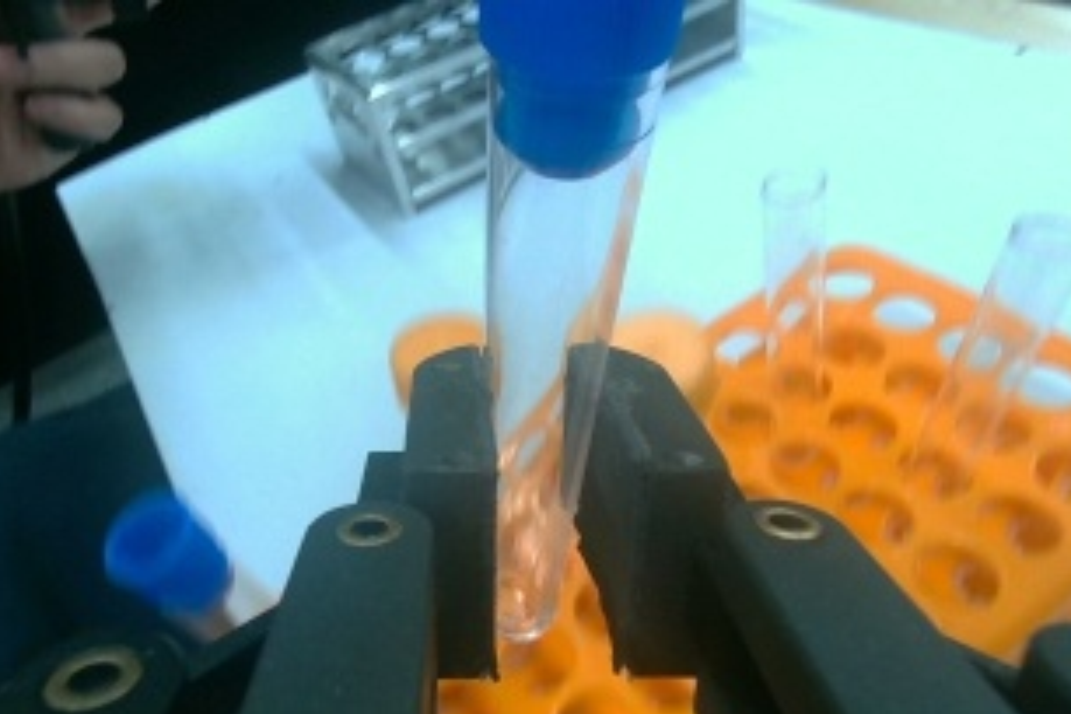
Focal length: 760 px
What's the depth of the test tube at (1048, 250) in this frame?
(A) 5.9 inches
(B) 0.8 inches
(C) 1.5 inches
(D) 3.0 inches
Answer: A
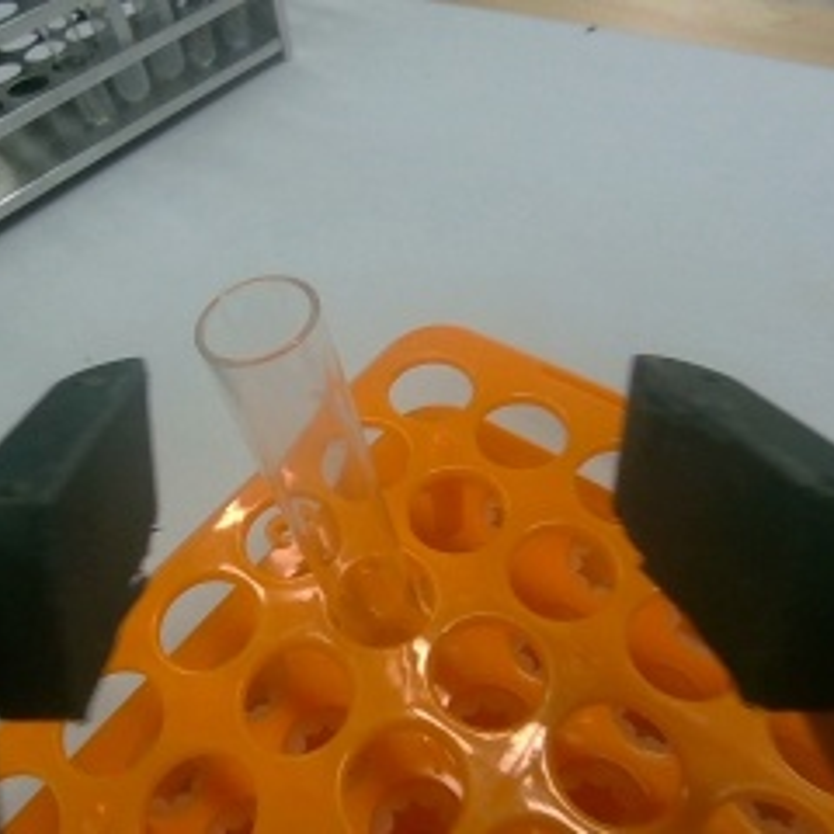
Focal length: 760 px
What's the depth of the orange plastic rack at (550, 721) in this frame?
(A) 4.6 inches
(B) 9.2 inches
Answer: A
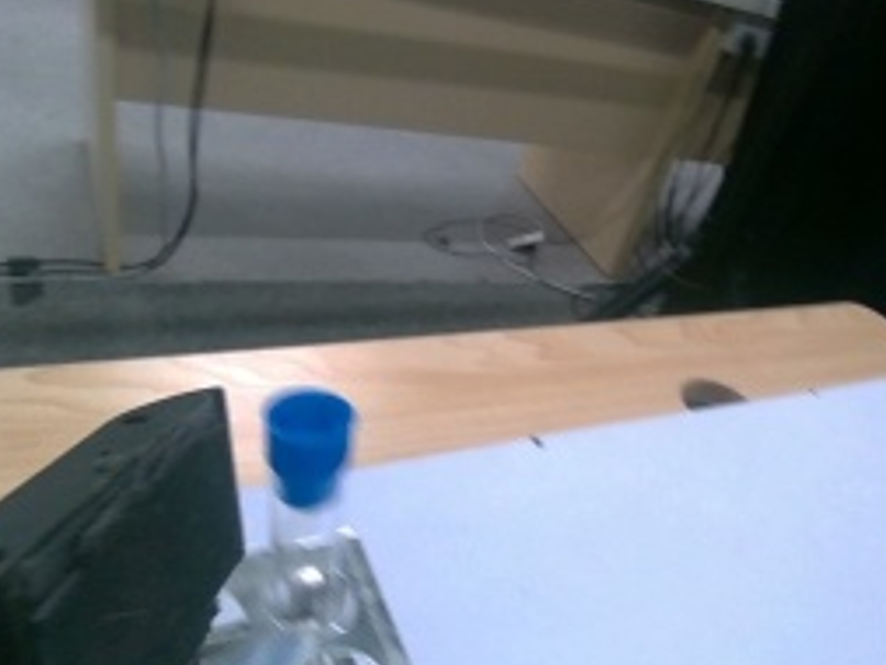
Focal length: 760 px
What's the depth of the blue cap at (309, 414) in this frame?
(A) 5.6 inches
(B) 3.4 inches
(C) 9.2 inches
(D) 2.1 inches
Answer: A
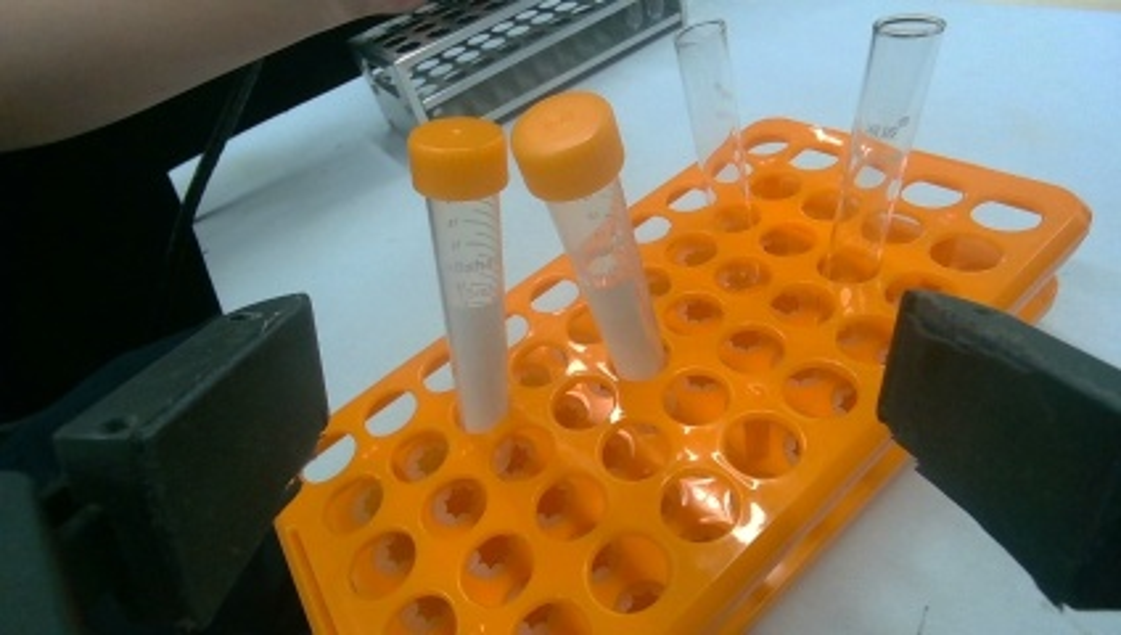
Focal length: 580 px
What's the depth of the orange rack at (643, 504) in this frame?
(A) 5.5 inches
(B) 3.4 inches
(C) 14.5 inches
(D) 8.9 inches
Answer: A
